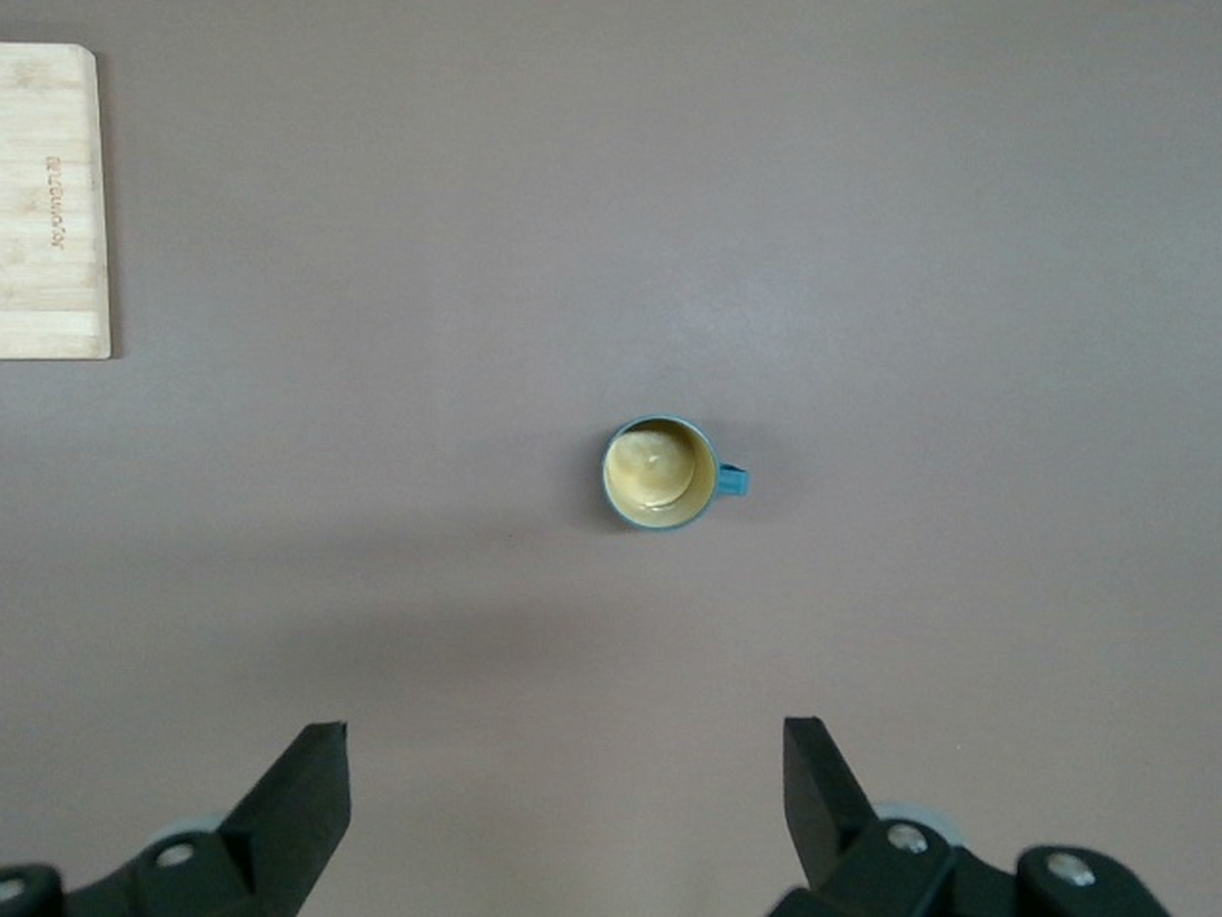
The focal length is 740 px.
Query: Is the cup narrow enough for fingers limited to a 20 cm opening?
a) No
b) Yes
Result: b
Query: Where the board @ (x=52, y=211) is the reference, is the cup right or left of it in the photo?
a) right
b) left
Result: a
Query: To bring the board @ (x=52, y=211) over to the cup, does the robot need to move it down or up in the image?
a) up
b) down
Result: b
